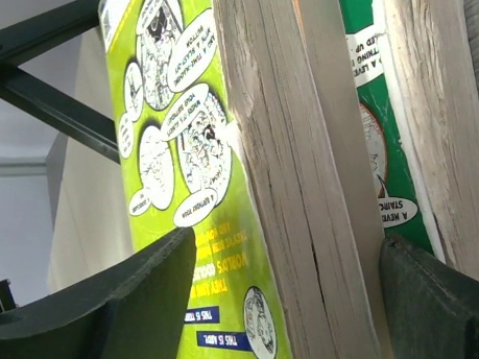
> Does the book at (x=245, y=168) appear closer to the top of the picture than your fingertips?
Yes.
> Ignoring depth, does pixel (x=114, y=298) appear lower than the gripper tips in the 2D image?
Yes.
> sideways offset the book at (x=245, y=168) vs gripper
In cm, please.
About 1.0 cm left, I think.
